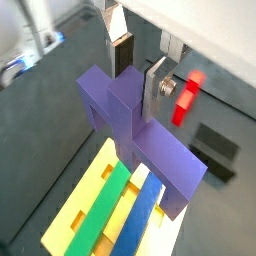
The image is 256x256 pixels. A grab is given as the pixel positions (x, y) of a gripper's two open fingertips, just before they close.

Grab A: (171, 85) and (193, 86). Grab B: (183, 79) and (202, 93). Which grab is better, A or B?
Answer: B

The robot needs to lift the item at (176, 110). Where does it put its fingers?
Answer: [[182, 81], [201, 95]]

